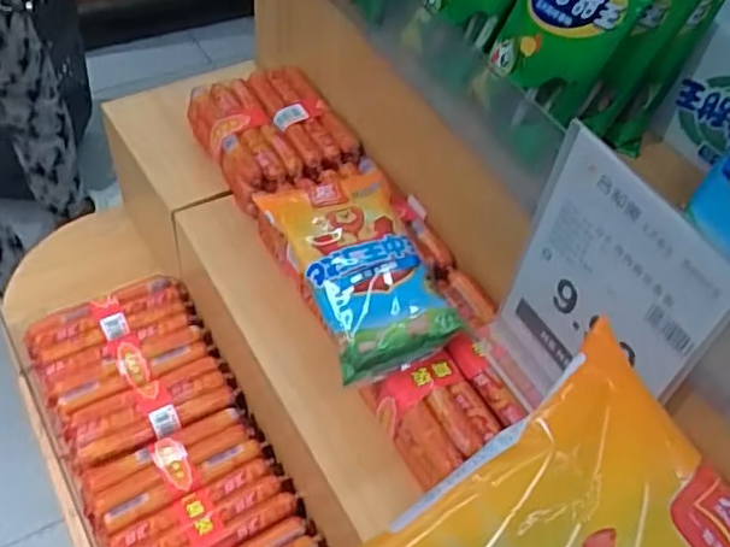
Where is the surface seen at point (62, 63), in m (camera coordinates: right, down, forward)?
(-0.803, -0.557, 1.964)

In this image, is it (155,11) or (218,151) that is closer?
(218,151)

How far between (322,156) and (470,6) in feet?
0.790

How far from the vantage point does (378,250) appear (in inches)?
24.85

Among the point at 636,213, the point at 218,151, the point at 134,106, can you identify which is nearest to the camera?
the point at 636,213

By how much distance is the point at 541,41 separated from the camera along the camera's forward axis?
54.1 centimetres

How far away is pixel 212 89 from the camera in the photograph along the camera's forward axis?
2.669 ft

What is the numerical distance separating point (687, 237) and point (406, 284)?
0.249 m

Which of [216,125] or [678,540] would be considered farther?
[216,125]

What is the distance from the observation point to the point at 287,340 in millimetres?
710

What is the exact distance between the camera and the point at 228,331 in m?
0.856

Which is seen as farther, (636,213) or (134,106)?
(134,106)

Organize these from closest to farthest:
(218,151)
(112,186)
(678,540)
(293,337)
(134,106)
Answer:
(678,540)
(293,337)
(218,151)
(134,106)
(112,186)

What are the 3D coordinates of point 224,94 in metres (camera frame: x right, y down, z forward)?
(-0.156, -0.198, 0.821)

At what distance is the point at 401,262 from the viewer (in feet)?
2.051

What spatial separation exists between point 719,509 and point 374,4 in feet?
1.955

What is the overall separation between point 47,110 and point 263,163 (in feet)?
3.378

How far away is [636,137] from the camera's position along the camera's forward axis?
60.0 centimetres

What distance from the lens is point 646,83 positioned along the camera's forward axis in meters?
0.558

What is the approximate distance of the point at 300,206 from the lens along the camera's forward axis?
2.192ft

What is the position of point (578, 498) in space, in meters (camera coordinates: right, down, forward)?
(0.050, 0.053, 0.174)

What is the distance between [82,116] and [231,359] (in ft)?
5.089

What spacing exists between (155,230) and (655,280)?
77.5 centimetres
